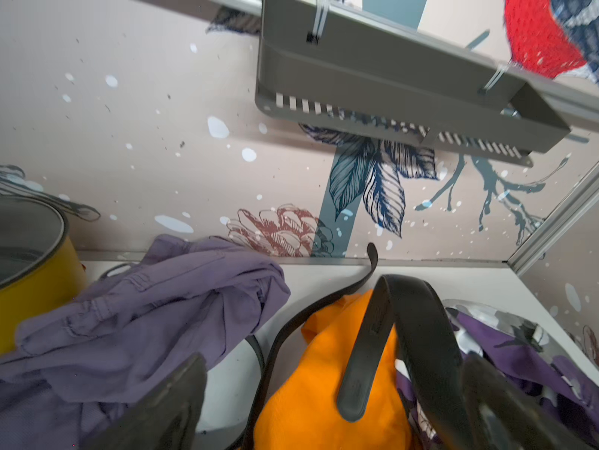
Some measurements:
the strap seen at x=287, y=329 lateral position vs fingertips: Left by 7 centimetres.
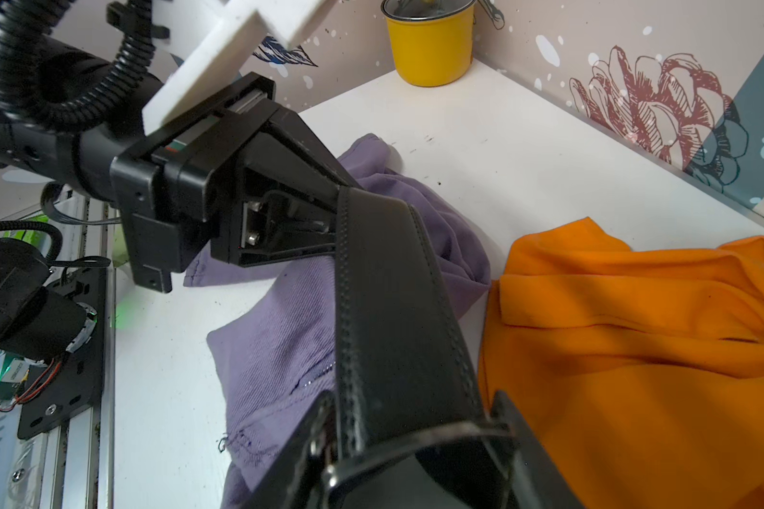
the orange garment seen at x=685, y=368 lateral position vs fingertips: Right by 21 centimetres.
